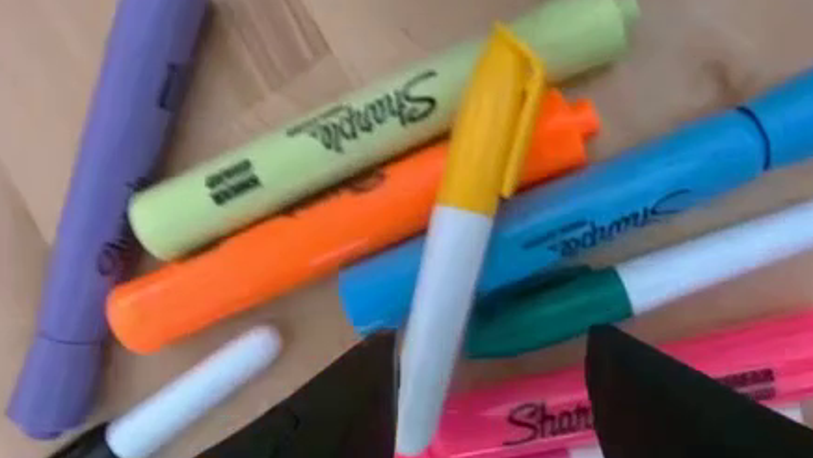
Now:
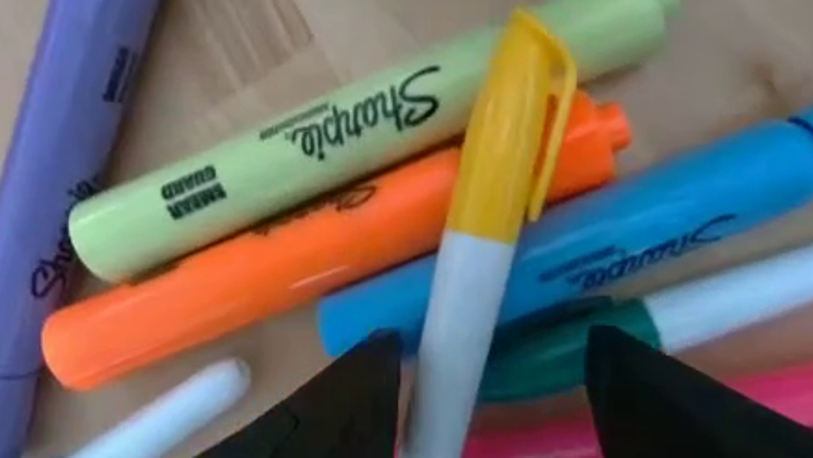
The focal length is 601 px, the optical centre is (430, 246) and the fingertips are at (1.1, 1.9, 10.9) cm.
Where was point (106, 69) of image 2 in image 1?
[158, 83]
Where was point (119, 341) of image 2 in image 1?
[172, 311]
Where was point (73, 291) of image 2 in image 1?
[133, 268]
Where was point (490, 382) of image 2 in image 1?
[480, 341]
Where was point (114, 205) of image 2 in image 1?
[166, 195]
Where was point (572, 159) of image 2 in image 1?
[547, 148]
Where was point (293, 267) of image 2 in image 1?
[317, 243]
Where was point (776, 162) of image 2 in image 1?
[724, 146]
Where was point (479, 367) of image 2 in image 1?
[467, 328]
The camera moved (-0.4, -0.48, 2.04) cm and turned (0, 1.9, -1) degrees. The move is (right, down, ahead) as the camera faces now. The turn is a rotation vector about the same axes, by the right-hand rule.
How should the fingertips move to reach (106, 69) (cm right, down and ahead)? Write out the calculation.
Match in image 1: (158, 83)
Lens distortion: small
With the camera's turn undone = (158, 83) rotated by (0, -1.9, 1) degrees = (137, 75)
Disparity in x = 137 - 106 = 31 px
Pixels from centre = 137 - 430 = -293 px
Depth = (focal length * move right - pixels from centre * move ahead) / disparity = (601 * (-0.4) - (-293) * 2.04) / 31 = (-240.4 - (-597.72)) / 31 = 357.32 / 31 = 11.5 cm
Right of the camera = (x - centre x) * depth / focal length = (106 - 430) * 11.5 / 601 = -6.2 cm
Down from the camera = (y - centre y) * depth / focal length = (69 - 246) * 11.5 / 601 = -3.4 cm
From the fingertips = (right, down, depth) - fingertips = (-6.2, -3.4, 11.5) - (1.1, 1.9, 10.9) = (-7.3, -5.3, 0.6) cm
Would closing now pinch that exact spot? no
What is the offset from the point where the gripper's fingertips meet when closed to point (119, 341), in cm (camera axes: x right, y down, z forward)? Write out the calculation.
Match in image 1: (172, 311)
Lens distortion: small
With the camera's turn undone = (172, 311) rotated by (0, -1.9, 1) degrees = (147, 307)
Disparity in y = 307 - 341 = -34 px
Pixels from centre = 307 - 246 = 61 px
Depth = (focal length * move down - pixels from centre * move ahead) / disparity = (601 * (-0.48) - 61 * 2.04) / (-34) = (-288.48 - 124.44) / (-34) = -412.92 / (-34) = 12.1 cm
Right of the camera = (x - centre x) * depth / focal length = (119 - 430) * 12.1 / 601 = -6.3 cm
Down from the camera = (y - centre y) * depth / focal length = (341 - 246) * 12.1 / 601 = 1.9 cm
From the fingertips = (right, down, depth) - fingertips = (-6.3, 1.9, 12.1) - (1.1, 1.9, 10.9) = (-7.4, 0.0, 1.2) cm
Would closing now pinch that exact spot? no
